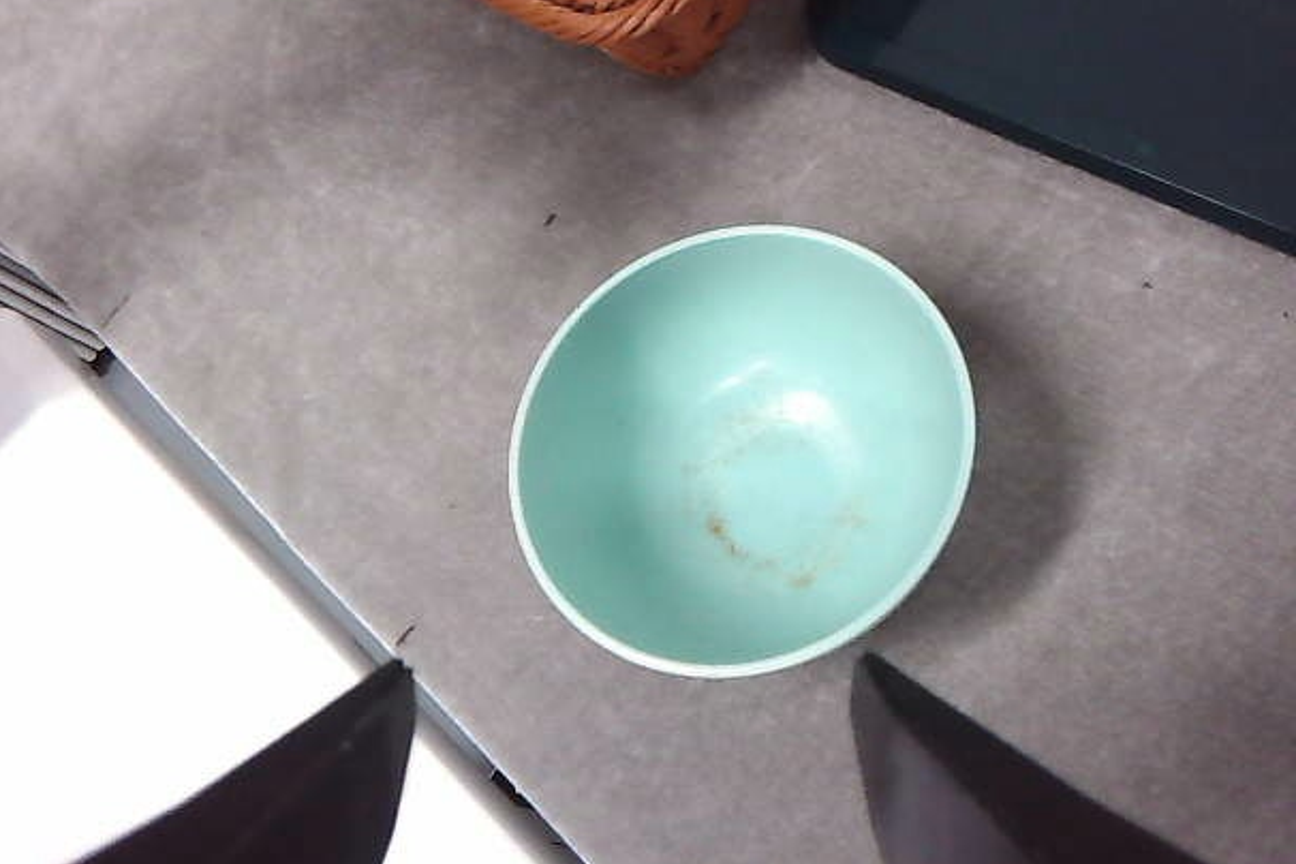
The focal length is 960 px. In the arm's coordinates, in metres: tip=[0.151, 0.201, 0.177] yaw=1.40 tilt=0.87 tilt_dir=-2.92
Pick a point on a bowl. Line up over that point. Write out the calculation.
Bowl: pixel (743, 465)
Going straight down, the gripper lands at: (872, 789)
Error right in the image ≈ -0.029 m
Error up in the image ≈ 0.094 m
Image right, in the arm's axes = (cos(yaw), sin(yaw)) = (cos(1.40), sin(1.40)) = (0.170, 0.985)
Image up, in the arm's axes = (-sin(yaw), cos(yaw)) = (-0.985, 0.170)
Move = error right × image right + error up × image up = -0.029 × (0.170, 0.985) + 0.094 × (-0.985, 0.170) = (-0.098, -0.013) m
Goal = tip + move = (0.151, 0.201) + (-0.098, -0.013) = (0.053, 0.188) m
Distance to move = √((-0.098)² + (-0.013)²) = 0.099 m
Lined up before the move (within 0.02 m)? 0.099 ≥ 0.02, so no
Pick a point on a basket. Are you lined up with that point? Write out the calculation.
Basket: pixel (651, 5)
Going straight down, the gripper lands at: (872, 789)
Error right in the image ≈ -0.031 m
Error up in the image ≈ 0.218 m
Image right, in the arm's axes = (cos(yaw), sin(yaw)) = (cos(1.40), sin(1.40)) = (0.170, 0.985)
Image up, in the arm's axes = (-sin(yaw), cos(yaw)) = (-0.985, 0.170)
Move = error right × image right + error up × image up = -0.031 × (0.170, 0.985) + 0.218 × (-0.985, 0.170) = (-0.220, 0.007) m
Goal = tip + move = (0.151, 0.201) + (-0.220, 0.007) = (-0.069, 0.208) m
Distance to move = √((-0.220)² + 0.007²) = 0.220 m
Lined up (within 0.02 m)? 0.220 ≥ 0.02, so no
